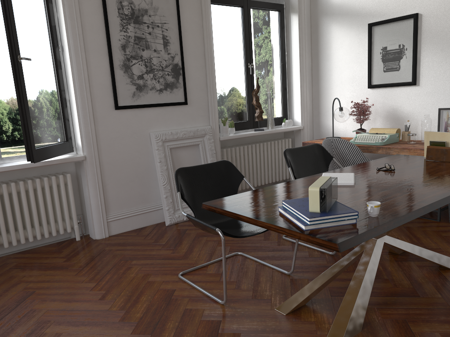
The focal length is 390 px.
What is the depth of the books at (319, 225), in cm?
197.2
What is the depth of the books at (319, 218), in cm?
196.3
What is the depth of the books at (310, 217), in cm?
195.9
